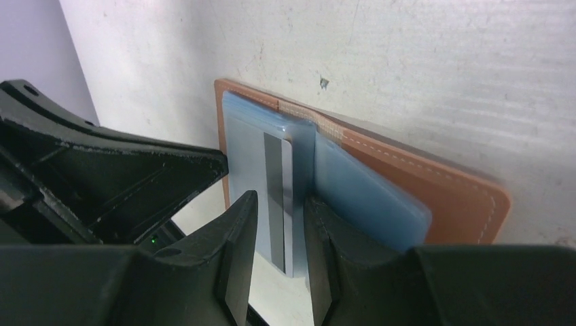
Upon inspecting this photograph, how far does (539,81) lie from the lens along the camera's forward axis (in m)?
0.07

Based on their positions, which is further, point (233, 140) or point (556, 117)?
point (233, 140)

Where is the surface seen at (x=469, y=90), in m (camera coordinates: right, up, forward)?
(0.054, 0.021, 0.086)

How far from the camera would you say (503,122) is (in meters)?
0.08

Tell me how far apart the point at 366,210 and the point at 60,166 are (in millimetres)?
147

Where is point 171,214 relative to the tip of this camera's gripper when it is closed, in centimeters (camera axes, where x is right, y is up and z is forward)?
(-6.4, -1.2, 2.3)

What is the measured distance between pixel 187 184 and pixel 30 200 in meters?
0.07

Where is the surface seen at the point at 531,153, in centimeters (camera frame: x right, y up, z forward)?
(6.7, 0.3, 8.0)

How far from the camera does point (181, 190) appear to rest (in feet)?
0.58

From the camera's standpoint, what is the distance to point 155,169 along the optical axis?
166mm

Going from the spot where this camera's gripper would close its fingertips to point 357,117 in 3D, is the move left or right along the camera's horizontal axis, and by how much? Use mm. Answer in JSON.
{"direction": "right", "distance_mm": 32}

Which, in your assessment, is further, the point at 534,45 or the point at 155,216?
the point at 155,216

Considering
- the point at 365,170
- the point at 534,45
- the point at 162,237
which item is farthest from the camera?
the point at 162,237

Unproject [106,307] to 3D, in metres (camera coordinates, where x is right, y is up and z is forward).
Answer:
(-0.018, -0.015, 0.029)

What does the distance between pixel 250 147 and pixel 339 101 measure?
57 millimetres

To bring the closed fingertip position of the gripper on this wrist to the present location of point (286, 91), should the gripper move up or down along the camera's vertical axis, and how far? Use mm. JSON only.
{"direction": "up", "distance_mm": 53}

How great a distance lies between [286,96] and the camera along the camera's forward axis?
145 mm

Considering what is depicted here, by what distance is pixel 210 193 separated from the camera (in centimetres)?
25.8

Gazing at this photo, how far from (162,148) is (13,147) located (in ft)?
0.21

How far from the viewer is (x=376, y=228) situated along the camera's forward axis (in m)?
0.12

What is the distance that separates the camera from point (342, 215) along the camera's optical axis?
0.431 feet

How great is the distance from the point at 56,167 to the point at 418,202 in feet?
0.54

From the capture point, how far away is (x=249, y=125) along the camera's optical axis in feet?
0.50

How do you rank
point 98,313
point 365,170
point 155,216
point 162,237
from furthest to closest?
point 162,237 > point 155,216 > point 365,170 > point 98,313

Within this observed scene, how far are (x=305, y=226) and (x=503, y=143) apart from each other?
8.5 centimetres

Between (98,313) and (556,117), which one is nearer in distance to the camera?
(98,313)

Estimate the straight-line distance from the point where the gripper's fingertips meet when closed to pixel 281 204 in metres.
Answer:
0.004
